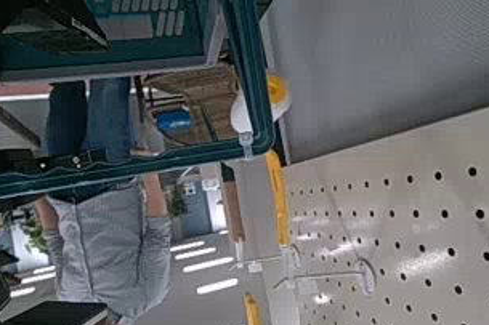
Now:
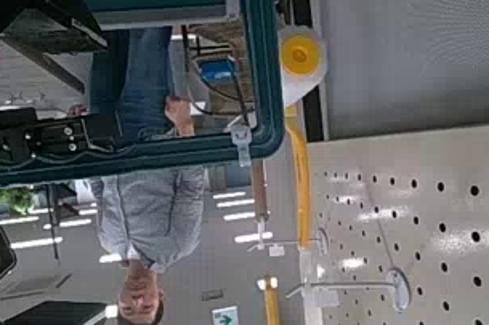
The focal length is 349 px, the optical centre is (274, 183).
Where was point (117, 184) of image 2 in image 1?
[81, 237]
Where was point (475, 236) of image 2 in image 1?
[415, 213]
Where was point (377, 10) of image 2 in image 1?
[322, 57]
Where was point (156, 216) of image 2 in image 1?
[123, 267]
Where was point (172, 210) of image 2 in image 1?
[139, 259]
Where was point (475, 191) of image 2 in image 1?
[410, 179]
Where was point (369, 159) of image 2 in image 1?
[328, 172]
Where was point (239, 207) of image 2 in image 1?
[199, 257]
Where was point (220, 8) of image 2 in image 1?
[201, 58]
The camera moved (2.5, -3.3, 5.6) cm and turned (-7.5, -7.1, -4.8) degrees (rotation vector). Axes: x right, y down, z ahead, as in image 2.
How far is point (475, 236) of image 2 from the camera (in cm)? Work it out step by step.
In image 1: (415, 213)
Lens distortion: small
With the camera's turn undone = (415, 213) rotated by (7.5, 7.1, 4.8) degrees = (466, 182)
Parallax in y = 182 - 236 = -54 px
Pixels from centre = 182 - 183 = -1 px
Depth = (focal length * move down - pixels from centre * move ahead) / parallax = (349 * (-3.3) - (-1) * 5.6) / (-54) = (-1151.7 - (-5.6)) / (-54) = -1146.1 / (-54) = 21.2 cm
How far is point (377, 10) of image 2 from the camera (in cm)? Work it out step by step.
In image 1: (322, 57)
Lens distortion: small
With the camera's turn undone = (322, 57) rotated by (7.5, 7.1, 4.8) degrees = (385, 5)
Parallax in x = 385 - 377 = 8 px, too small to triangulate
Depth by eye: about 33.5 cm
